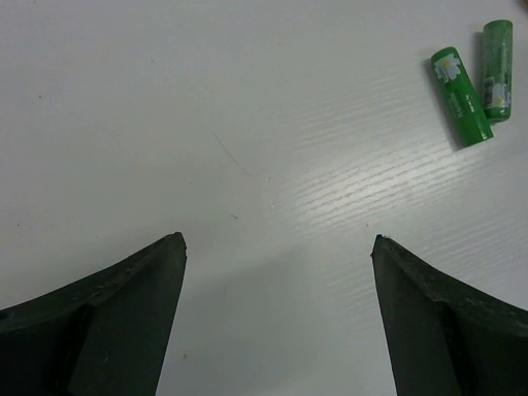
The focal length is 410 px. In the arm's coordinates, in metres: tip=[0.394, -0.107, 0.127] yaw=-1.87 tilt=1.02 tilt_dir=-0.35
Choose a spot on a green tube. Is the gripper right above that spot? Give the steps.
Green tube: pixel (472, 126)
Spot straight below the gripper: (272, 249)
Error right in the picture ≈ 0.134 m
Error up in the picture ≈ 0.080 m
Picture right, in the arm's axes = (cos(yaw), sin(yaw)) = (cos(-1.87), sin(-1.87)) = (-0.295, -0.956)
Picture up, in the arm's axes = (-sin(yaw), cos(yaw)) = (0.956, -0.295)
Move = error right · picture right + error up · picture up = 0.134 · (-0.295, -0.956) + 0.080 · (0.956, -0.295) = (0.037, -0.152) m
Goal = tip + move = (0.394, -0.107) + (0.037, -0.152) = (0.431, -0.259) m
Length of the move = √(0.037² + (-0.152)²) = 0.156 m
Lined up (within 0.02 m)? 0.156 ≥ 0.02, so no
